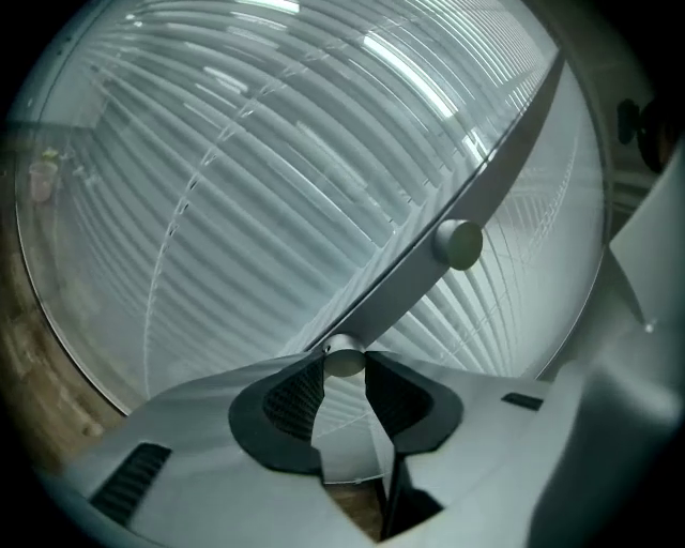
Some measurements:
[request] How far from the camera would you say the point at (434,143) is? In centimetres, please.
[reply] Close to 11.1 cm.
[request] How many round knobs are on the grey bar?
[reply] There are two round knobs on the bar.
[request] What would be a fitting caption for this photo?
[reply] A wide-angle view of a gripper reaching a knob beside a glossy, striped surface.
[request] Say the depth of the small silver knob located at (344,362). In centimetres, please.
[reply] 10.8 cm, roughly.
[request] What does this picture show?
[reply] A gripper with dark-padded jaws is at a round knob on a grey bar, in front of a shiny surface covered with striped, blind-like reflections.
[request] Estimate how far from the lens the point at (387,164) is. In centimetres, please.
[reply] Approximately 11.4 cm.
